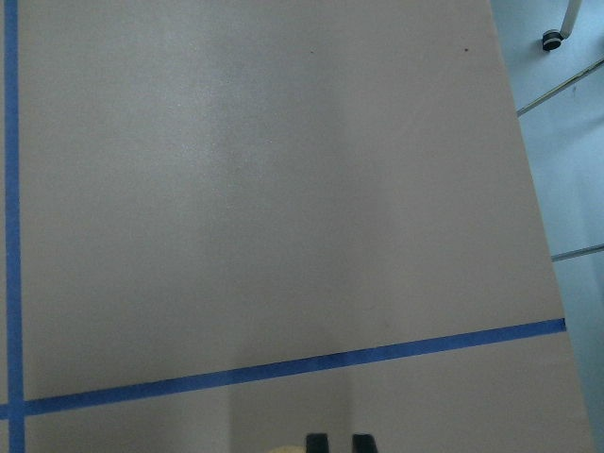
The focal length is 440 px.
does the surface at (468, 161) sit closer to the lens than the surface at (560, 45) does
Yes
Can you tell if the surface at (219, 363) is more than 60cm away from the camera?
No
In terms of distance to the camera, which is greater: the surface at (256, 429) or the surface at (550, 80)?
The surface at (550, 80)
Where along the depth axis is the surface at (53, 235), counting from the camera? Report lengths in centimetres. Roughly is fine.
~31cm
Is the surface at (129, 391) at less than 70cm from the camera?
Yes
